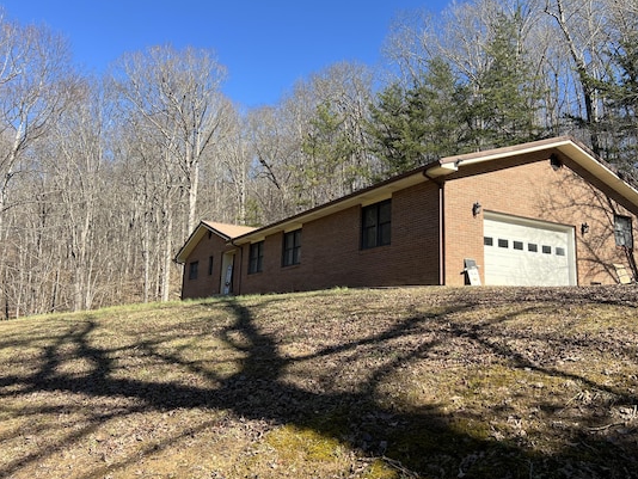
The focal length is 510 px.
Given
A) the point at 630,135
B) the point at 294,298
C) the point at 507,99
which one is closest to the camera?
the point at 294,298

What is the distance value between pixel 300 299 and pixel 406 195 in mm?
4190

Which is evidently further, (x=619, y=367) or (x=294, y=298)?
(x=294, y=298)

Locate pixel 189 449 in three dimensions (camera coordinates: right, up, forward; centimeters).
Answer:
(-106, -173, 434)

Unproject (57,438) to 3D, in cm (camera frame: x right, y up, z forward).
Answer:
(-247, -189, 505)

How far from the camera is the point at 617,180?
15586mm

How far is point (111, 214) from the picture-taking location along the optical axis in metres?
34.9

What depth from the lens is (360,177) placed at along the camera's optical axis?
29.8 metres

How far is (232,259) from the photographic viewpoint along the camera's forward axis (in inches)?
949

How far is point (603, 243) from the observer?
1549 centimetres

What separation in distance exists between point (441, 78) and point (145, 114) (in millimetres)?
16257

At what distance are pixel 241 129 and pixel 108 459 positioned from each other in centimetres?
3345

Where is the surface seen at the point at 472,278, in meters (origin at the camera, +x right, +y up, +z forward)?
(3.69, -0.94, 12.21)

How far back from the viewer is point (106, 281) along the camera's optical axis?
33560mm

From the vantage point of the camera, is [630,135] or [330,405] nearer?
[330,405]

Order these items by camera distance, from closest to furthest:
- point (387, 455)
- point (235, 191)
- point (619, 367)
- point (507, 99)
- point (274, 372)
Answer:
1. point (387, 455)
2. point (619, 367)
3. point (274, 372)
4. point (507, 99)
5. point (235, 191)

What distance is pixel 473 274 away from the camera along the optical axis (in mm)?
12299

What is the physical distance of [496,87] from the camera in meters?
24.2

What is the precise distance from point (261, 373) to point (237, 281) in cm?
1690

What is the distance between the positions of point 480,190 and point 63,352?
9.92 meters

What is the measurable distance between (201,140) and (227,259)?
880 cm

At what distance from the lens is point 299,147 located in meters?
33.9

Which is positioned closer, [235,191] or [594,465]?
[594,465]
